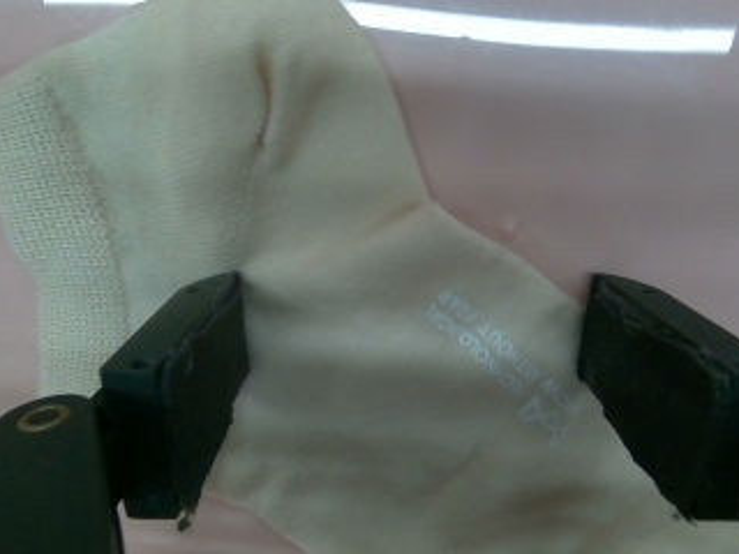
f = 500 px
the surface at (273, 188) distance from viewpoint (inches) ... 4
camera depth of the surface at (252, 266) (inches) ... 4
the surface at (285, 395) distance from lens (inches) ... 4
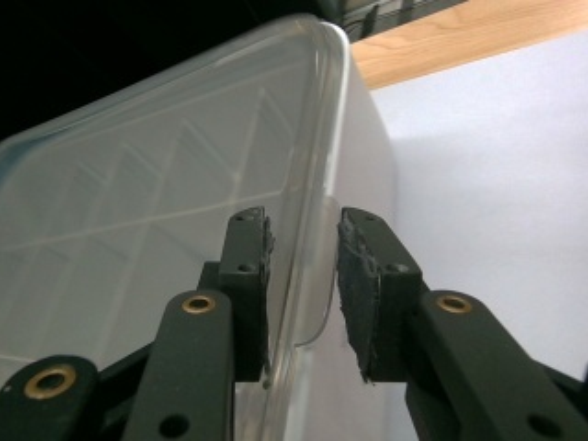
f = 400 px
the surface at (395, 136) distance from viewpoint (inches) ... 9
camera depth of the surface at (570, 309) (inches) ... 6
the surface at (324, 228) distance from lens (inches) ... 4
